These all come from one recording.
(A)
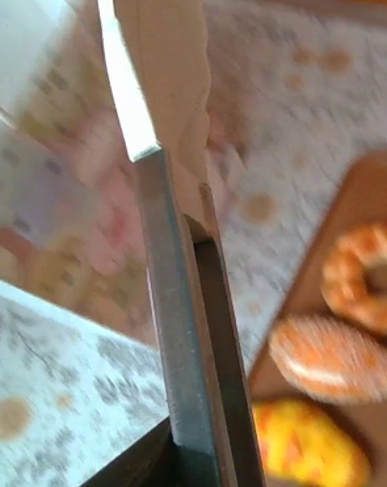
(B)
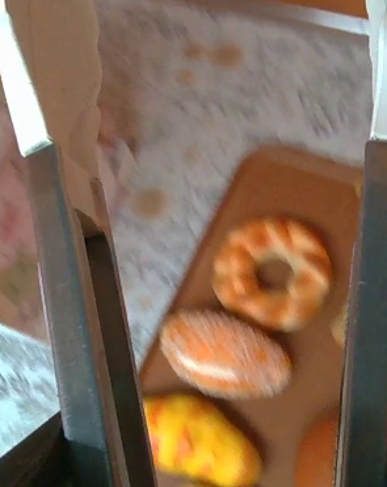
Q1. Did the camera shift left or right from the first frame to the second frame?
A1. right

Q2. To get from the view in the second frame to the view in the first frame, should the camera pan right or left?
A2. left

